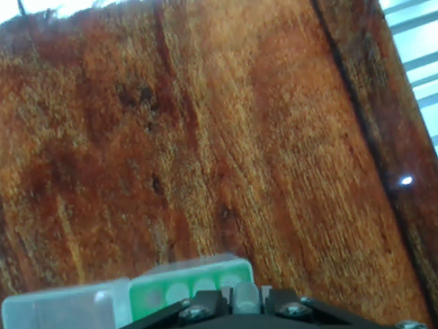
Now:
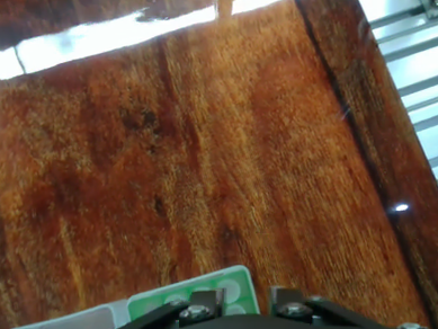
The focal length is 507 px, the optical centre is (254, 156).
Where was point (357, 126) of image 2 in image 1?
[359, 103]
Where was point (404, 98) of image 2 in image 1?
[410, 73]
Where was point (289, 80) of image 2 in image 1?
[291, 54]
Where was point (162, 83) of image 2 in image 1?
[159, 57]
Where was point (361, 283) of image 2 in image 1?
[358, 262]
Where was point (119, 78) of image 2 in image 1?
[115, 51]
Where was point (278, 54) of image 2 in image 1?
[280, 26]
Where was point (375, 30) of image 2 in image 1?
[383, 0]
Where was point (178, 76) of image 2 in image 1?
[176, 49]
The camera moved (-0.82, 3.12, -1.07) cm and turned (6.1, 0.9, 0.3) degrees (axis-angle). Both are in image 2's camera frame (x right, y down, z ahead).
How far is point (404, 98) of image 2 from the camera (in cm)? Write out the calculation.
Same point in image 1: (410, 73)
Lens distortion: small
Corrected for the turn = (410, 73) rotated by (-6.1, -0.9, -0.3) degrees = (399, 127)
Disparity in y = 127 - 98 = 29 px
Pixels from centre = 127 - 156 = -29 px
Depth = (focal length * move down - pixels from centre * move ahead) / disparity = (507 * 3.12 - (-29) * (-1.07)) / 29 = (1581.84 - 31.03) / 29 = 1550.81 / 29 = 53.5 cm
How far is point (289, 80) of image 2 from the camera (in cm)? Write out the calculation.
Same point in image 1: (291, 54)
Lens distortion: small
Corrected for the turn = (291, 54) rotated by (-6.1, -0.9, -0.3) degrees = (282, 109)
Disparity in y = 109 - 80 = 29 px
Pixels from centre = 109 - 156 = -47 px
Depth = (focal length * move down - pixels from centre * move ahead) / disparity = (507 * 3.12 - (-47) * (-1.07)) / 29 = (1581.84 - 50.29) / 29 = 1531.55 / 29 = 52.8 cm
